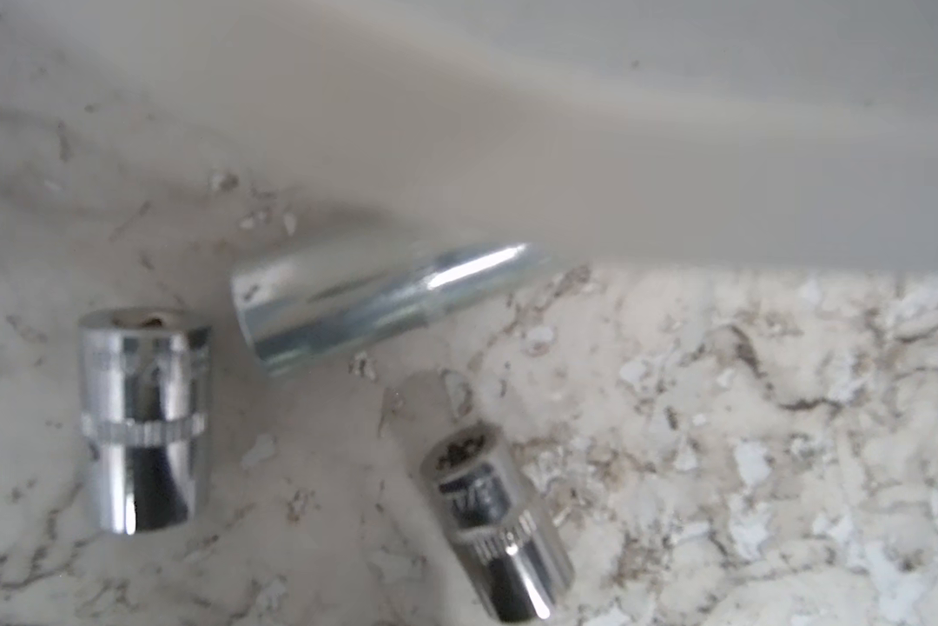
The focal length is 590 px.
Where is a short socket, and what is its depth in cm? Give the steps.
Position in the image: (126, 485)
Opposite edges: (81, 422), (208, 420)
Size in pixels = sqrt((208 - 81)**2 + (422 - 420)**2) = 127 px
Actual size ~ 1.6 cm
Depth = focal length * actual size / size in pixels = 590 * 1.6 / 127 = 7.4 cm
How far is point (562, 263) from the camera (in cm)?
9.1
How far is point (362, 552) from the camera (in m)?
0.100
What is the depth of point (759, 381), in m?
0.101
